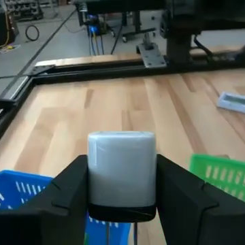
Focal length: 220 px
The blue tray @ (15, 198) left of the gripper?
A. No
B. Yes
B

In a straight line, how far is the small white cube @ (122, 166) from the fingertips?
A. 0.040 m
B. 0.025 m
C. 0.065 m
B

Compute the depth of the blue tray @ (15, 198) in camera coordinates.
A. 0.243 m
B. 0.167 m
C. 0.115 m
A

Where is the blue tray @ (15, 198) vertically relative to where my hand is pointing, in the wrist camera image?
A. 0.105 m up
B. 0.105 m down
B

